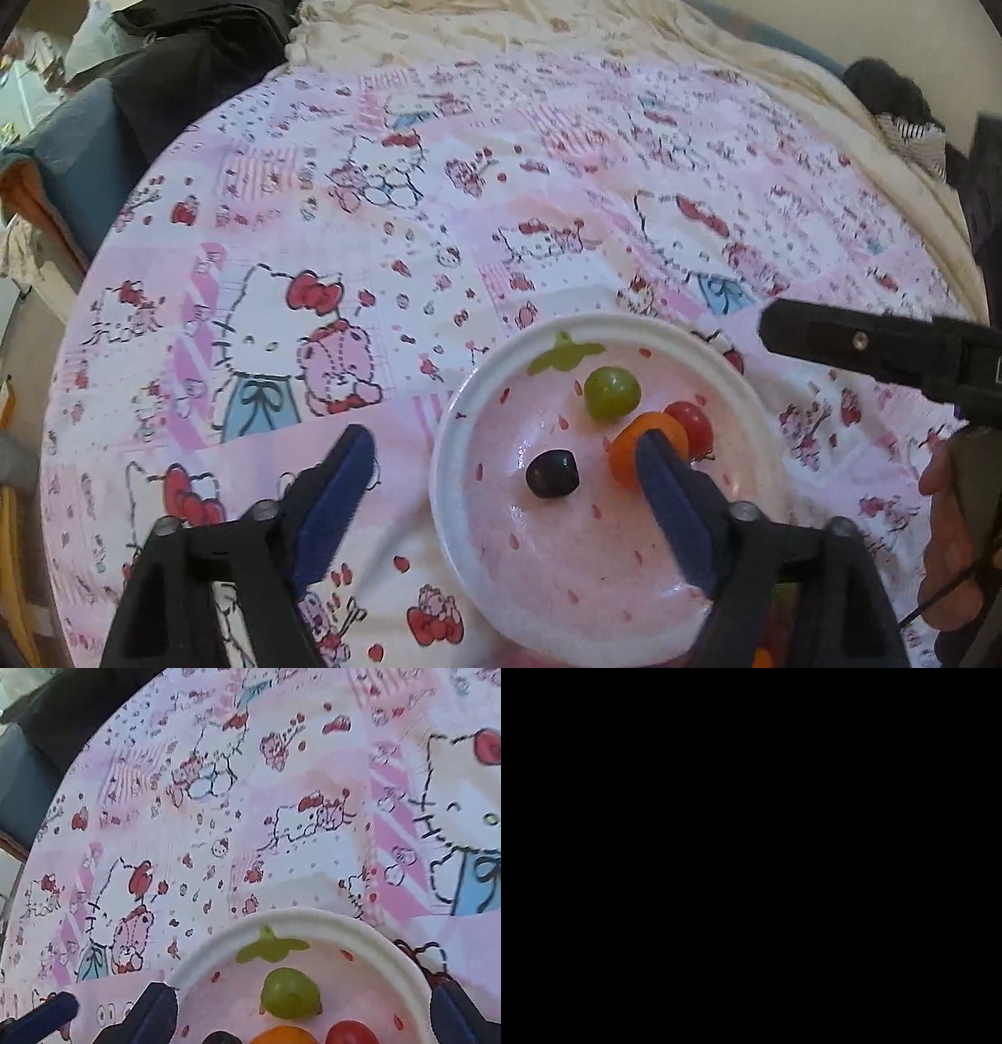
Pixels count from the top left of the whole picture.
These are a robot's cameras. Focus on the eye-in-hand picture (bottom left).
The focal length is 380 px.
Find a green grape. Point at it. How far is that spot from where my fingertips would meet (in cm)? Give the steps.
Where the fingertips would meet: at (305, 990), depth ≈ 12.9 cm
Green grape: at (289, 992), depth ≈ 20.0 cm
Ahead = object depth − fingertip depth = 20.0 − 12.9 = 7.1 cm
Right of the fingertips ≈ -0.8 cm
Down from the fingertips ≈ 2.2 cm
Distance = √(ahead² + right² + down²) = √(7.1² + (-0.8)² + 2.2²) = 7.5 cm
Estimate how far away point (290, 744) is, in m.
0.333
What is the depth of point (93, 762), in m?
0.433
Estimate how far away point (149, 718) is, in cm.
48.5
